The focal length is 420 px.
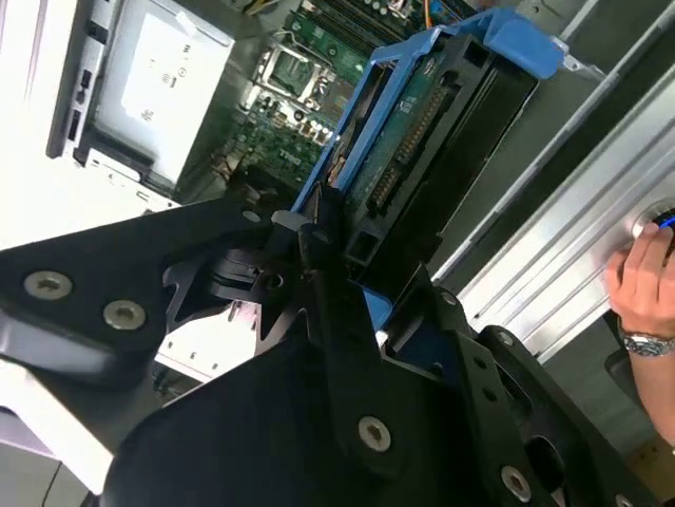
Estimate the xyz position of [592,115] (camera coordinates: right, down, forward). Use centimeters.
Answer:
(17.8, -9.4, 28.6)

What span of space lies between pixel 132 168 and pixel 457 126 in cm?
30.7

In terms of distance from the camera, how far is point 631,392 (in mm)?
674

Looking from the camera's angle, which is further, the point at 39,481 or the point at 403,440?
the point at 39,481

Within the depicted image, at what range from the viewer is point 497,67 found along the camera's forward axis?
0.105 metres

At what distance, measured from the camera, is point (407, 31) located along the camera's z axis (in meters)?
0.397

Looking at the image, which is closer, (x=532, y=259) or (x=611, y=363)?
(x=532, y=259)

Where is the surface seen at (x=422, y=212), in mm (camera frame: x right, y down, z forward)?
(25, -11, 121)

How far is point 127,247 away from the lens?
0.081m

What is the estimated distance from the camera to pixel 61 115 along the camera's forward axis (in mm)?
322

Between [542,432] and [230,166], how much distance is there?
41.2 cm

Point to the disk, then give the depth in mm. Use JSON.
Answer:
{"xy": [422, 136], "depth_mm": 114}

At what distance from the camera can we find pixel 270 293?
4.30 inches

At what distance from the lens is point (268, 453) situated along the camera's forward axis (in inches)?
2.40

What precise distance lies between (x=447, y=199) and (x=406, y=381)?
0.056m

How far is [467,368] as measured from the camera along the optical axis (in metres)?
0.088

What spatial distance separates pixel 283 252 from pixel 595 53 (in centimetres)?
38.2

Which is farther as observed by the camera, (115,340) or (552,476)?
(552,476)
